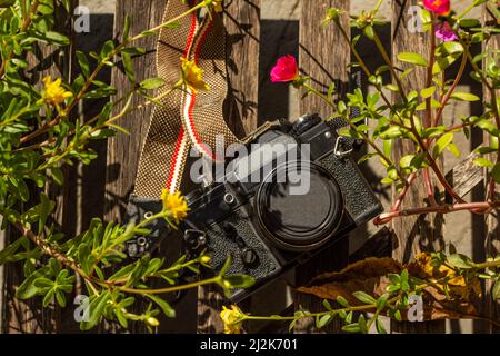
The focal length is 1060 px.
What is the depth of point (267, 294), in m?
0.727
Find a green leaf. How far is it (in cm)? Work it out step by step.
Pixel: (96, 310)
Edges: (85, 329), (107, 292)
Apparent size = sqrt((107 - 85)^2 + (329 - 292)^2) = 43 px
Physical size ≈ 2.2 cm
Depth = focal length * physical size / apparent size = 1060 * 2.2 / 43 = 54.2 cm
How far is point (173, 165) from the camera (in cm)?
64.9
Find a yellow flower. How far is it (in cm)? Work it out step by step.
Pixel: (192, 76)
Edges: (181, 57), (201, 89)
Apparent size = sqrt((201 - 181)^2 + (89 - 57)^2) = 38 px
Physical size ≈ 1.9 cm
Depth = focal length * physical size / apparent size = 1060 * 1.9 / 38 = 53.0 cm
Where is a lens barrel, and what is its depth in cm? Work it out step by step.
Pixel: (299, 208)
Edges: (287, 249), (312, 162)
Apparent size = sqrt((312 - 287)^2 + (249 - 162)^2) = 91 px
Physical size ≈ 5.2 cm
Depth = focal length * physical size / apparent size = 1060 * 5.2 / 91 = 60.6 cm
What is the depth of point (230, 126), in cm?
66.3
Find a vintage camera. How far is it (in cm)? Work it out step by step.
Pixel: (276, 201)
Edges: (129, 253), (356, 164)
Apparent size = sqrt((356 - 129)^2 + (253 - 164)^2) = 244 px
Physical size ≈ 14.3 cm
Depth = focal length * physical size / apparent size = 1060 * 14.3 / 244 = 62.1 cm
